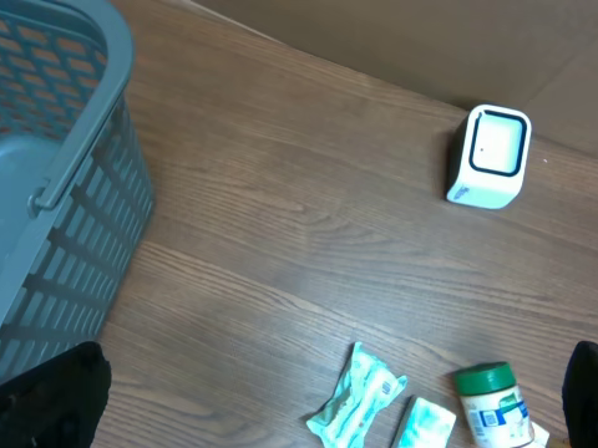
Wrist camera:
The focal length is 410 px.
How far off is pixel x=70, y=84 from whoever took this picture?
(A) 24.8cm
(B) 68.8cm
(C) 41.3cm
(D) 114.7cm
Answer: (C)
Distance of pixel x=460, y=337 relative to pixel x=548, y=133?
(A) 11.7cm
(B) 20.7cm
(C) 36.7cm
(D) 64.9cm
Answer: (C)
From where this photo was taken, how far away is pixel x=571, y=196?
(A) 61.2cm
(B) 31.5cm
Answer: (A)
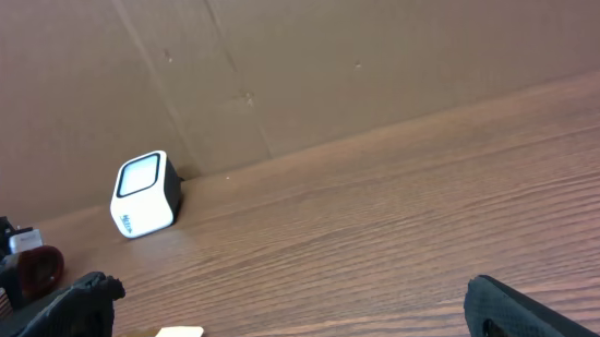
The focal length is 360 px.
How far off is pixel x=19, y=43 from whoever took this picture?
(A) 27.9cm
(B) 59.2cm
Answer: (B)
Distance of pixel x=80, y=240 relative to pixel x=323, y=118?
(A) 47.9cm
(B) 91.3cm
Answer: (A)
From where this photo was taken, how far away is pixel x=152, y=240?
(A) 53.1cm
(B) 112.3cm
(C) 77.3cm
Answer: (A)
